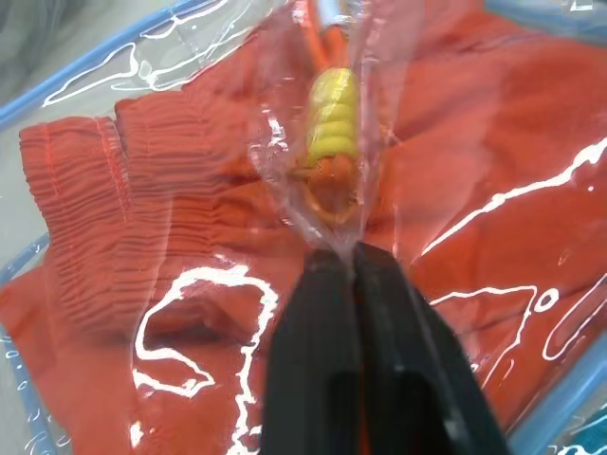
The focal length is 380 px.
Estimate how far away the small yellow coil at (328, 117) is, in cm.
11.1
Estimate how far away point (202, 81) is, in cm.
14.1
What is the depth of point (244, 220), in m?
0.113
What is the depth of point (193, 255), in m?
0.110
